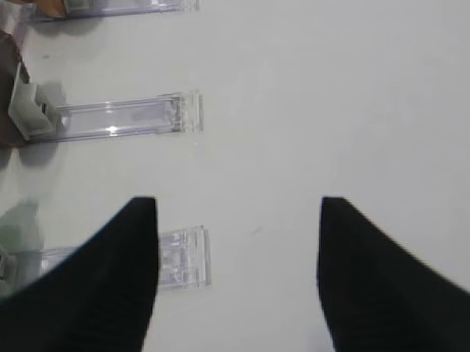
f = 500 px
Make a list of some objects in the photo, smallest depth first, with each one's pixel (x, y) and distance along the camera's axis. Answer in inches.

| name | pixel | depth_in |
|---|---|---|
| clear plastic rail | [185, 262] | 13.1 |
| clear plastic rail | [177, 112] | 16.2 |

